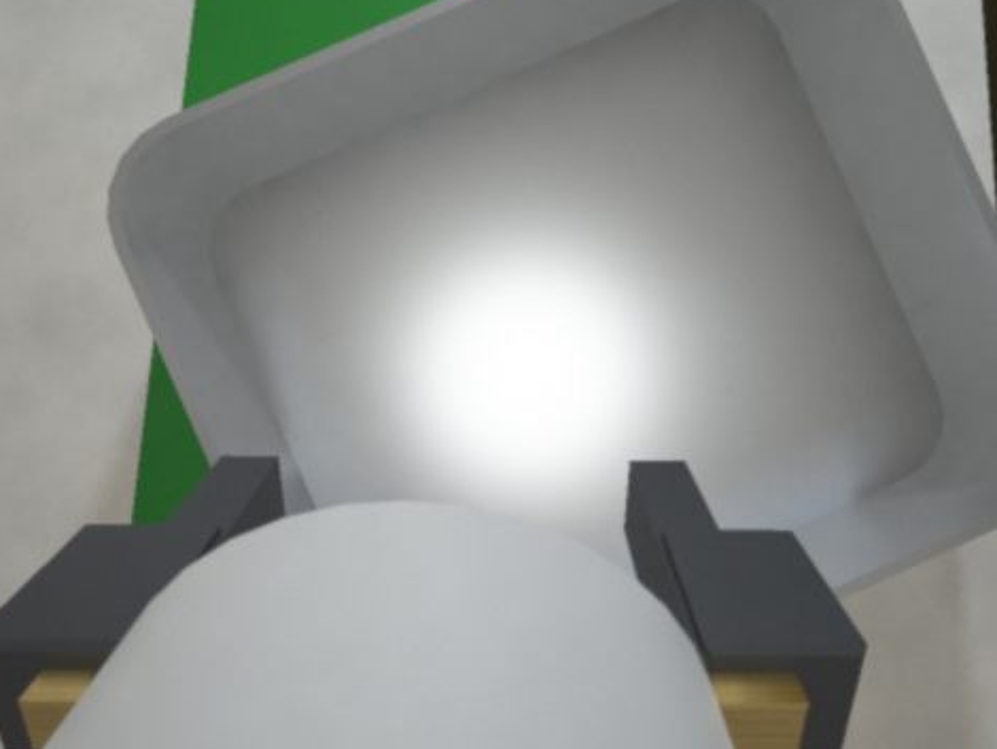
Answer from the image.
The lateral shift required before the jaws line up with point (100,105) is 0.17 m left.
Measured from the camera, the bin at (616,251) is 0.31 m away.
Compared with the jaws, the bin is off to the right.
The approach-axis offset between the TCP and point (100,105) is 0.22 m.
